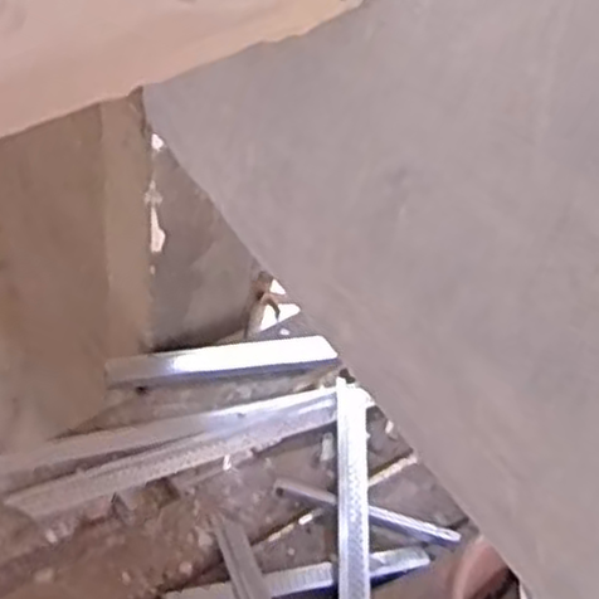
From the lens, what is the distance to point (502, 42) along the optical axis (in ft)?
1.649

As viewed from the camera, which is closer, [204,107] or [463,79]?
[463,79]

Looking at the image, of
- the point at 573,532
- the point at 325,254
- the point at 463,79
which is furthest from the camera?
the point at 325,254

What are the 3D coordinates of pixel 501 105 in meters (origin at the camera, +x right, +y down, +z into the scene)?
(0.114, -0.111, 0.524)

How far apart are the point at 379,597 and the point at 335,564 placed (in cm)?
7.0

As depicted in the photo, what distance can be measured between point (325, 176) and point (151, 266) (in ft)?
1.747

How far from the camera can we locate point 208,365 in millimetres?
1383

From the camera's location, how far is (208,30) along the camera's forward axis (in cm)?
49.1

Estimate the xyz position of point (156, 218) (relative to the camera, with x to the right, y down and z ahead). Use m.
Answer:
(-0.177, -0.101, 1.118)

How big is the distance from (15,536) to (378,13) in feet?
2.949

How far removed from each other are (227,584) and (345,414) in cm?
27.7

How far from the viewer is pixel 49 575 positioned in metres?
1.147

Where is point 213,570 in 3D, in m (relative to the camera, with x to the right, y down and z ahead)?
(-0.114, 0.351, 1.215)

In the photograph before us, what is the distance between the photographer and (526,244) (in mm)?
557

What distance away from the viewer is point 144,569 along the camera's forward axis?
119.3cm

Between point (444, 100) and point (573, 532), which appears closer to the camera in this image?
point (444, 100)

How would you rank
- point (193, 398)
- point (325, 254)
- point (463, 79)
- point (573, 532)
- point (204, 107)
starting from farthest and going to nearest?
point (193, 398)
point (204, 107)
point (325, 254)
point (573, 532)
point (463, 79)

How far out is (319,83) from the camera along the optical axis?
2.145ft

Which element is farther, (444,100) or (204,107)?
(204,107)

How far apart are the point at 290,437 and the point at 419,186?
0.746 metres

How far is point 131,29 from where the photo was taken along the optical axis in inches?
17.84

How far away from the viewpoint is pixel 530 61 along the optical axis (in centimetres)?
49.4

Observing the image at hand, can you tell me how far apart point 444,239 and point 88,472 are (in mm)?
786
